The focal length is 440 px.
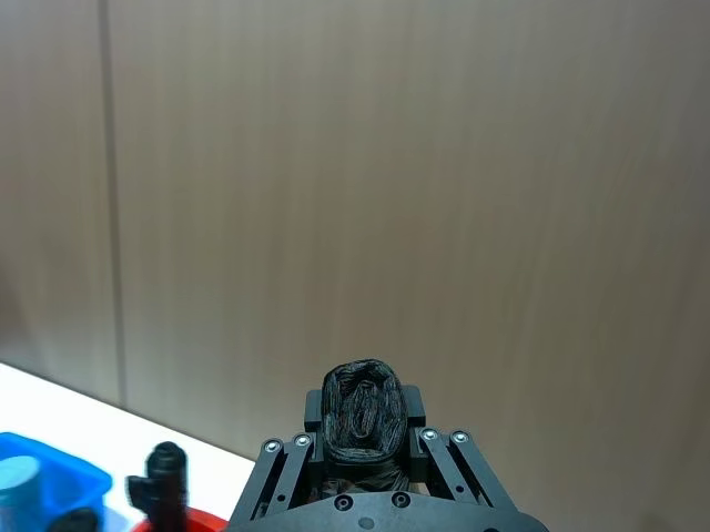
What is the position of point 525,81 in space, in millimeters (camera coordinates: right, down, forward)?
(155, -167, 391)

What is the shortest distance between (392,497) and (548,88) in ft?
1.28

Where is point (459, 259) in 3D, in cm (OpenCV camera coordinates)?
(11.0, -0.7, 45.1)

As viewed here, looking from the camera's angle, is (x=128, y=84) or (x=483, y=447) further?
(x=128, y=84)

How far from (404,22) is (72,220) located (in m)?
0.54

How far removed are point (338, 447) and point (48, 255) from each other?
72.7 cm

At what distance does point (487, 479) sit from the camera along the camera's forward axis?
4.93 inches

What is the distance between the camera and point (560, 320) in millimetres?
427

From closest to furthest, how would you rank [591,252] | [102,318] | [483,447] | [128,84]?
[591,252] < [483,447] < [128,84] < [102,318]

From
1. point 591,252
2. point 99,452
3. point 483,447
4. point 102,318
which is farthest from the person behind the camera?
point 102,318

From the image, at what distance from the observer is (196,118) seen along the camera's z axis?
53.2cm

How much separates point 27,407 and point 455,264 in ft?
2.27

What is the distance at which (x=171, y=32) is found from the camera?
1.684 ft

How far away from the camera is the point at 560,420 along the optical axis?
0.45 meters

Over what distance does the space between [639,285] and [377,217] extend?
0.843 feet

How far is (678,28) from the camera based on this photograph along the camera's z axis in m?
0.34

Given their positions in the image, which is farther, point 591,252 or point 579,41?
point 591,252

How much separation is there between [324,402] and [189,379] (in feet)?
1.80

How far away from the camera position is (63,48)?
0.57 meters

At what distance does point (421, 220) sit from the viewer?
45.7 centimetres

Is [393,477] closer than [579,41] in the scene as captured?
Yes

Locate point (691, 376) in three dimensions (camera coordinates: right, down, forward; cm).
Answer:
(30.9, 10.0, 39.5)

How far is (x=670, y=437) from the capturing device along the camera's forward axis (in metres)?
0.41
